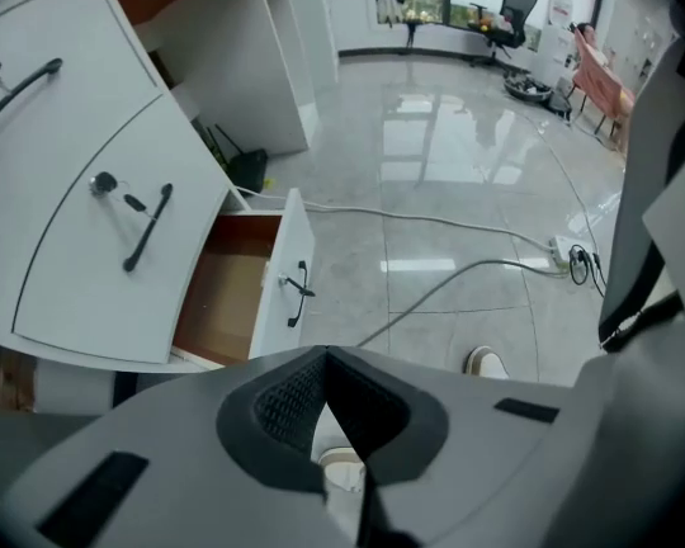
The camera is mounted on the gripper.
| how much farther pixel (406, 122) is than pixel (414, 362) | 0.338 metres. |
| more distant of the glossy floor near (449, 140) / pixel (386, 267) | The glossy floor near (449, 140). |
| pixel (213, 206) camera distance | 0.254 metres. |
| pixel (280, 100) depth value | 0.514 metres. |
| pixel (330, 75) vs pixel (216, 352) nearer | Pixel (216, 352). |
